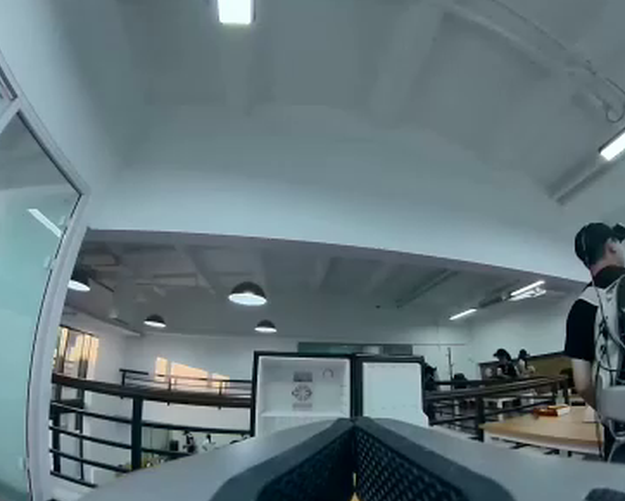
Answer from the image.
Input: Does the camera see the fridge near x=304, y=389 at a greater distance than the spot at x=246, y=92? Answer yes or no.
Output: no
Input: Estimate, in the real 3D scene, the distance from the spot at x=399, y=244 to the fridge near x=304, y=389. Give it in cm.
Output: 146.5 cm
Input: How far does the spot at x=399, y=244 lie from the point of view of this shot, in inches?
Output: 83.9 in
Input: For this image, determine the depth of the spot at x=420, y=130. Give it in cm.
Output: 276.3 cm
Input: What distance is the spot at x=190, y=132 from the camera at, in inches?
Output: 97.1 in
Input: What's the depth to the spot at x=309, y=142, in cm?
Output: 255.3 cm
